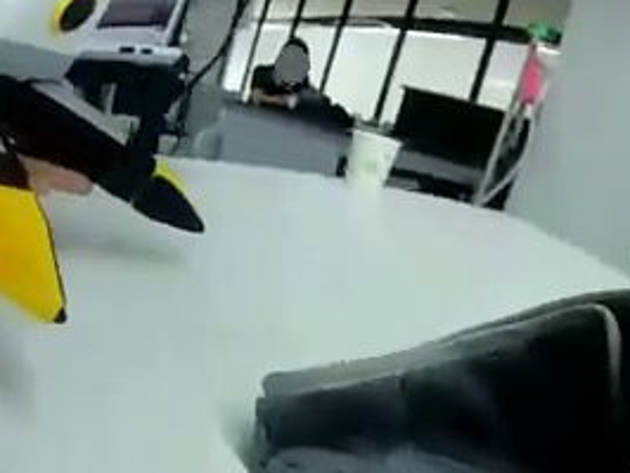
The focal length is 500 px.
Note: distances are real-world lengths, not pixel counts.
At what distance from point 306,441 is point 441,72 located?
424.7 cm

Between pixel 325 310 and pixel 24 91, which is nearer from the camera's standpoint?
pixel 24 91

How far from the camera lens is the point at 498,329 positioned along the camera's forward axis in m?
0.171

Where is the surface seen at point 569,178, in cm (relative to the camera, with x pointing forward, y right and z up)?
(242.5, 132.8, 36.1)

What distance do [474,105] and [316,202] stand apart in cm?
306.7

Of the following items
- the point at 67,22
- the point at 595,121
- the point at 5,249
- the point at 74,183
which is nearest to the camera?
the point at 5,249

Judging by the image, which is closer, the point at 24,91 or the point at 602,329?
the point at 602,329

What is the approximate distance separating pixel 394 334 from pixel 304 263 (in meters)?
0.102

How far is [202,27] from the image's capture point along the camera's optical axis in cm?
623.3

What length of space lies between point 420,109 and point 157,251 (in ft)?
12.034

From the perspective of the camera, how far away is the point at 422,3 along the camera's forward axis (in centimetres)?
420.7

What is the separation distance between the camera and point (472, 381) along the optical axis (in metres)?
0.164

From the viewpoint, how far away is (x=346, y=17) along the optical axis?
502.4cm

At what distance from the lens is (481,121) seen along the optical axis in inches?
126.27

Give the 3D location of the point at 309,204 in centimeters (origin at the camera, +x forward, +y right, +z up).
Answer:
(55.0, -0.6, 3.5)

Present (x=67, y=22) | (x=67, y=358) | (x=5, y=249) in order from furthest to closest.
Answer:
(x=67, y=22), (x=67, y=358), (x=5, y=249)

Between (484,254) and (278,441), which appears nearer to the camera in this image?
(278,441)

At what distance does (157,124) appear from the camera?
668 mm

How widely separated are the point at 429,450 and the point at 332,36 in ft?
18.156

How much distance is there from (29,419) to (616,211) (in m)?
2.660

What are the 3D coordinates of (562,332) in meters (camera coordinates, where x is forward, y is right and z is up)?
(0.156, 0.085, -0.030)

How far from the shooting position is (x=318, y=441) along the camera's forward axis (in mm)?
152

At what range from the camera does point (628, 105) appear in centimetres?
218.8
